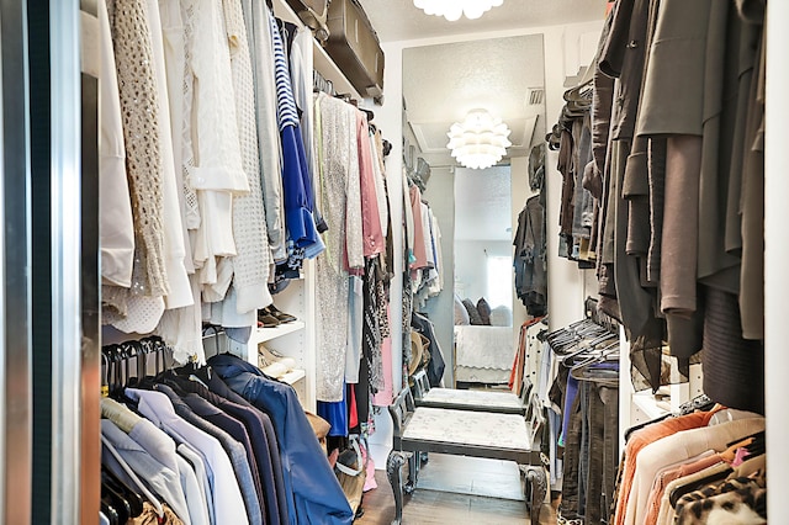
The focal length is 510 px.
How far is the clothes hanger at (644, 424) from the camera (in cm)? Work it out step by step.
Edges: (624, 442), (672, 413)
Actual size ~ 12.3 cm
Size in pixels = sqrt((672 - 624)**2 + (442 - 413)**2) = 56 px
Depth = focal length * actual size / size in pixels = 510 * 12.3 / 56 = 112.0 cm
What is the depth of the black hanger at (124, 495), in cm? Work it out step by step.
Edges: (101, 476), (142, 511)
Actual size ~ 9.5 cm
Size in pixels = sqrt((142 - 101)**2 + (511 - 476)**2) = 54 px
Depth = focal length * actual size / size in pixels = 510 * 9.5 / 54 = 89.7 cm
